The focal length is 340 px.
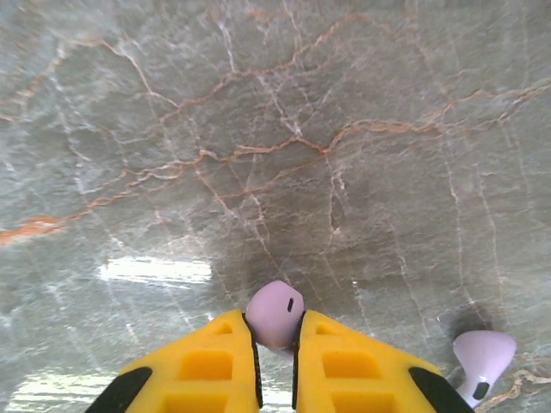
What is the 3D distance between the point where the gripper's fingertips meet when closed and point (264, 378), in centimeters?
3.0

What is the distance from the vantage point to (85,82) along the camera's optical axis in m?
0.088

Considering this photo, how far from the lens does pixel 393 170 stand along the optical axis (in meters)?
0.092

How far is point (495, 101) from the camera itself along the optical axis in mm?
86

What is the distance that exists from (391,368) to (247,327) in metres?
0.034

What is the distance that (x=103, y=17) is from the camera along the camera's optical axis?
84 millimetres

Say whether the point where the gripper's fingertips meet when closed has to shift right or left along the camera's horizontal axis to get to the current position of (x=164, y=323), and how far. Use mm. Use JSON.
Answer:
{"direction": "left", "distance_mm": 37}

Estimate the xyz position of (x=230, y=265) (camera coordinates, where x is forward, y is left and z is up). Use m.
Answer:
(0.101, 0.015, -0.019)

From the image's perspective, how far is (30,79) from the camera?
88 millimetres

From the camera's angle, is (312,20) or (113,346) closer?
(312,20)

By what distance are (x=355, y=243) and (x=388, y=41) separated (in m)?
0.054

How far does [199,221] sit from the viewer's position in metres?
0.098

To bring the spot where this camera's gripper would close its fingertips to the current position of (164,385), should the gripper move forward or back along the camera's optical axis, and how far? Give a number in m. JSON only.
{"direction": "back", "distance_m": 0.035}

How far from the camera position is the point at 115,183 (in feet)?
0.313

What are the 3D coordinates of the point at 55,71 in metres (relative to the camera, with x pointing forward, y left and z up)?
(0.088, 0.059, 0.035)

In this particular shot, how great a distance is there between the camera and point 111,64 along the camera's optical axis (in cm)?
8.7

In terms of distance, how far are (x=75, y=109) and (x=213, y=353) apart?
7.3 centimetres

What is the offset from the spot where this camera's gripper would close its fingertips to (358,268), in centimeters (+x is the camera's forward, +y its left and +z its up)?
(0.7, -2.3, 1.6)

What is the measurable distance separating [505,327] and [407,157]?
6.4 cm

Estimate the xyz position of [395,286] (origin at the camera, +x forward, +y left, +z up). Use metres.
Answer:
(0.101, -0.035, -0.025)

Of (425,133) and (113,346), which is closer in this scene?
(425,133)

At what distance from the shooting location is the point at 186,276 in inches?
4.04

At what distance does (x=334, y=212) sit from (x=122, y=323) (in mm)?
76

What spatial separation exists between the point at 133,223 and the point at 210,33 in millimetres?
57
